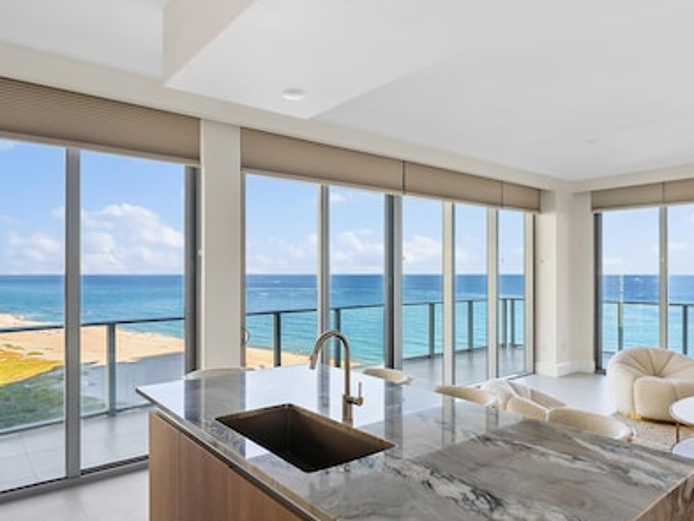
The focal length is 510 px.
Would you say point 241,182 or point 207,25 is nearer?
point 207,25

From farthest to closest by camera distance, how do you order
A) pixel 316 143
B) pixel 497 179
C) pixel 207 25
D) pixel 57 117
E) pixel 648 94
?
1. pixel 497 179
2. pixel 316 143
3. pixel 648 94
4. pixel 57 117
5. pixel 207 25

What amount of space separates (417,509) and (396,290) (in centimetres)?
384

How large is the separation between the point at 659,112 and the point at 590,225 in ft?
10.1

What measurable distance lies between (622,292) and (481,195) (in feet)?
8.59

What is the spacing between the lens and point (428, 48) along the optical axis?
2.33 meters

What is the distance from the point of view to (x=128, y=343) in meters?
3.91

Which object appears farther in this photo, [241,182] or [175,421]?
[241,182]

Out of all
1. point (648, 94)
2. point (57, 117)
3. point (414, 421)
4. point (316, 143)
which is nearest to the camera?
point (414, 421)

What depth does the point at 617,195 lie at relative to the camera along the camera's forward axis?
6558mm

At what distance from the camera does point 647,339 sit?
6.53 meters

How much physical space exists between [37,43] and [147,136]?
0.78 metres

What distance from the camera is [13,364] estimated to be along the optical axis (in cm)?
353

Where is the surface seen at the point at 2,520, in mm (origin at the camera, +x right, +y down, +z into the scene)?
(-1946, 1468, 2789)

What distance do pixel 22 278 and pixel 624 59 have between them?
158 inches

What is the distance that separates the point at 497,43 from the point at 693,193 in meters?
4.37

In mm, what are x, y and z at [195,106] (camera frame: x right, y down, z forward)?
(-1062, -1069, 3547)

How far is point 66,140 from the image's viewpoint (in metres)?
3.09

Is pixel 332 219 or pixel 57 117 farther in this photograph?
pixel 332 219

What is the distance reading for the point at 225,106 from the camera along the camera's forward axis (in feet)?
12.0

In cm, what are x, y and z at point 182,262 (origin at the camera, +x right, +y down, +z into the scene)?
(-122, 2, 372)

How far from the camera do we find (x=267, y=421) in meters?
2.10

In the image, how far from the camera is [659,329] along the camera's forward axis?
252 inches
